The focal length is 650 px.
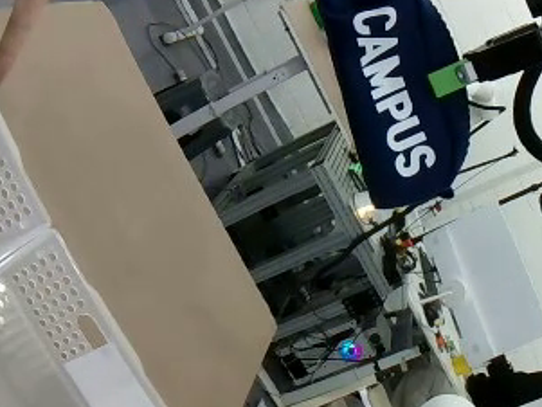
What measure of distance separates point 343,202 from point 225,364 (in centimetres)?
154.7

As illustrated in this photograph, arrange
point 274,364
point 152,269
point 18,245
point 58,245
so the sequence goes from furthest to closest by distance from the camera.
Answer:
1. point 274,364
2. point 152,269
3. point 58,245
4. point 18,245

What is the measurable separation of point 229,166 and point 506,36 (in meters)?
2.866

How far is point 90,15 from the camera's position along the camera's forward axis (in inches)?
36.32

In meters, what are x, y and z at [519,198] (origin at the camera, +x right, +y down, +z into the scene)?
(1.405, -0.039, 3.532)

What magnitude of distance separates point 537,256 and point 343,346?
61.67 inches

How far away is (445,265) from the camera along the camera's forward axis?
2706 millimetres

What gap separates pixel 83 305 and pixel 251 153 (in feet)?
9.155

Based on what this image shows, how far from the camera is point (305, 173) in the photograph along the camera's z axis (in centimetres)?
242.7

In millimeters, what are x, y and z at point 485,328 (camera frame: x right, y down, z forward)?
(919, 539, 2678)

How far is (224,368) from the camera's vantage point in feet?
2.817

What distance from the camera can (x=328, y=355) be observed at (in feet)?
9.170

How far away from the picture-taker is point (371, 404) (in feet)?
8.964

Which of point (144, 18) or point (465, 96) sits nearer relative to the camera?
point (465, 96)

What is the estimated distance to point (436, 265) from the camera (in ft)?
8.882

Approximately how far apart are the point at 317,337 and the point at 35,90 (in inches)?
88.05

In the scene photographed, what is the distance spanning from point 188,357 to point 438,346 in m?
1.775

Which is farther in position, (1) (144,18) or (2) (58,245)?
(1) (144,18)

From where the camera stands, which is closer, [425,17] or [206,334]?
[425,17]

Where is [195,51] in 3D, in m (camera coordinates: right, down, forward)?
(-0.463, -0.897, 3.800)

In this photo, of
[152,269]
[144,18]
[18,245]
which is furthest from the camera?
[144,18]

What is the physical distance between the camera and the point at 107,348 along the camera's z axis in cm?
56.9

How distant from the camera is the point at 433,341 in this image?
7.678ft
